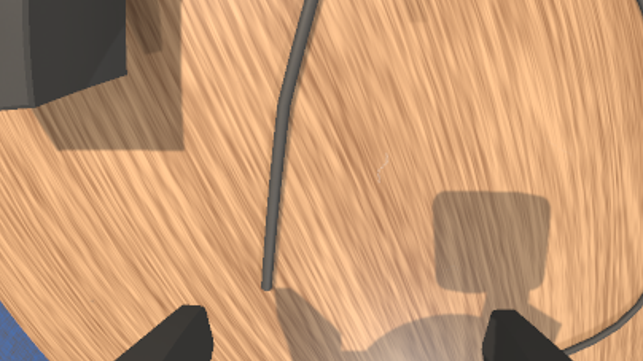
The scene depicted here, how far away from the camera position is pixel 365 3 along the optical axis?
4.27 inches

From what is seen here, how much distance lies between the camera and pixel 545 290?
14.2 cm

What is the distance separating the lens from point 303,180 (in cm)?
12.8

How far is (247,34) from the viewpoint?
112mm

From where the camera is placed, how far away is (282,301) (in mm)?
145

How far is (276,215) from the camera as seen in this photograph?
0.129 meters

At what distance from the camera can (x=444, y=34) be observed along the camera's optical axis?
11.1cm

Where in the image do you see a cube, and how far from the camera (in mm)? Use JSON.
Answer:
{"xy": [11, 18], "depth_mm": 65}

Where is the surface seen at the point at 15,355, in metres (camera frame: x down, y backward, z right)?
(0.204, -0.381, -0.383)

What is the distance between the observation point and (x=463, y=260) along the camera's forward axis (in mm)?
138

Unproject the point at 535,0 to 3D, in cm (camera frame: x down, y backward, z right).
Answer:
(-5.5, -10.5, 6.3)

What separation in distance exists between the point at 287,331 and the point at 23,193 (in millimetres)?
117

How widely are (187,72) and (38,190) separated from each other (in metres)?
0.076
